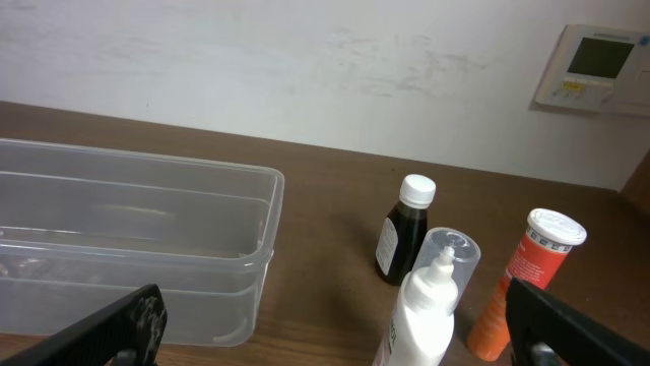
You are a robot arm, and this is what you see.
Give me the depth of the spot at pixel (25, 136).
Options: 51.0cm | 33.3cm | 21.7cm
51.0cm
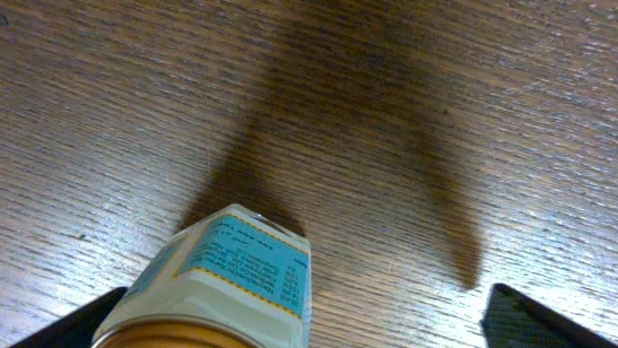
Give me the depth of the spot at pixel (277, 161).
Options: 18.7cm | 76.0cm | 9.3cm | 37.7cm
9.3cm
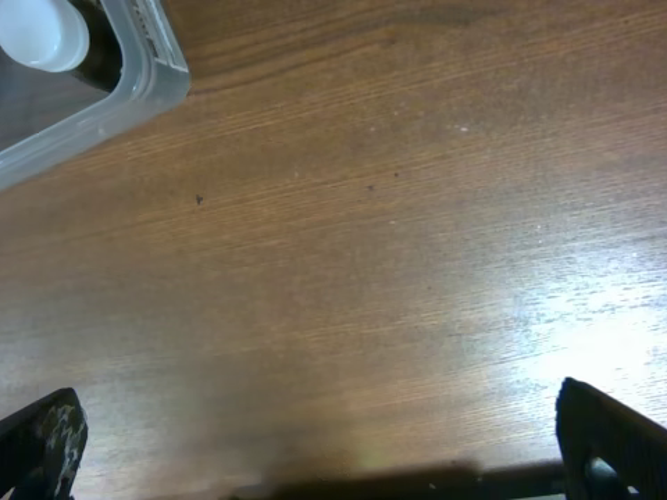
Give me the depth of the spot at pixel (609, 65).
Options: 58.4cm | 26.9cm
26.9cm
